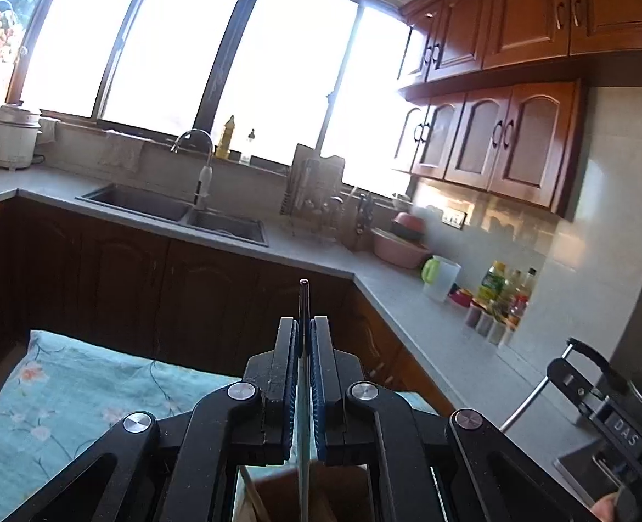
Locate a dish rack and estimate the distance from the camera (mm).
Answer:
(316, 194), 1575 mm

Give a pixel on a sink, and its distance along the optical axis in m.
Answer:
[173,208], 1.439 m

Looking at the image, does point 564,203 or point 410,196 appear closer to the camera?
point 564,203

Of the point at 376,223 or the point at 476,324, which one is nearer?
the point at 476,324

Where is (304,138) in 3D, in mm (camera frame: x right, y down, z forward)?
(-88, -698, 1842)

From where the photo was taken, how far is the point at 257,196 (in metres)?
1.680

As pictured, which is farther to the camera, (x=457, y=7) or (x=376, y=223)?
(x=376, y=223)

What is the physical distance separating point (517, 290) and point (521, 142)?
53.5 centimetres

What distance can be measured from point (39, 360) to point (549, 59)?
4.531 ft

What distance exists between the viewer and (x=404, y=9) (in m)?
1.589

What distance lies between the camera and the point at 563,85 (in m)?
0.740

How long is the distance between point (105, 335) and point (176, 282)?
426 mm

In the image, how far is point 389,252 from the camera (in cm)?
168.3

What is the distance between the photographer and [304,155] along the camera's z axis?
1.643 metres

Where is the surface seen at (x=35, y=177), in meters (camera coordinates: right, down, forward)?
(-1.296, -0.363, 1.103)

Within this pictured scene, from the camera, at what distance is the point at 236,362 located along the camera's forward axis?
1.358 metres

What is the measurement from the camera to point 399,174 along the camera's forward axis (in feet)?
6.688

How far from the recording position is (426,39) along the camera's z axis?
1.388 metres

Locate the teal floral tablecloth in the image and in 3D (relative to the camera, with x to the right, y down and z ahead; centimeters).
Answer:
[58, 416], at (-35.4, 22.4, 32.5)

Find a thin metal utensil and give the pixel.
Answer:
(303, 407)

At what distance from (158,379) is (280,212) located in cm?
117.4
